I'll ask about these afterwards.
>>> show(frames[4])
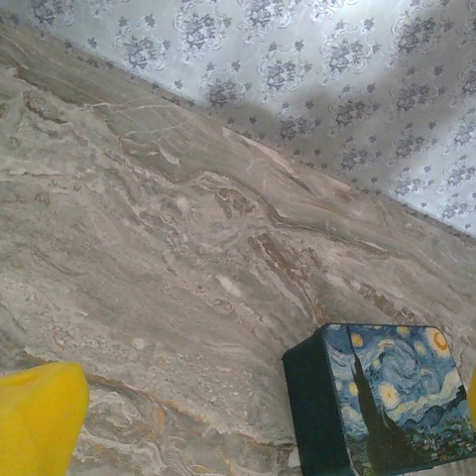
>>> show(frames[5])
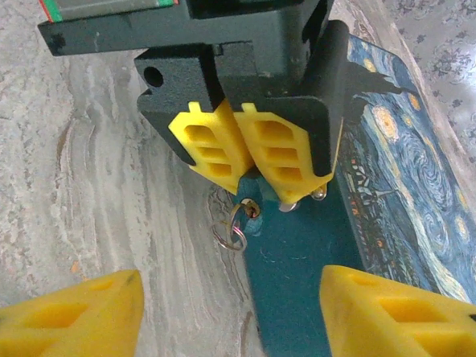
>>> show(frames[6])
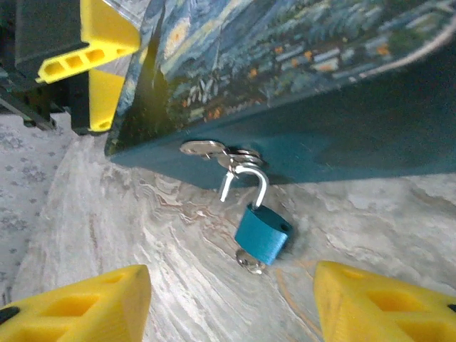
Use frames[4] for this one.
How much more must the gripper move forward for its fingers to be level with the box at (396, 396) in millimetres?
189 mm

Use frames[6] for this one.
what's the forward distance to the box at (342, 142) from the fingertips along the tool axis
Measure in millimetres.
19 mm

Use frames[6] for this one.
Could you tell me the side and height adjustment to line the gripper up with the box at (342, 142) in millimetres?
37 mm right, 41 mm up

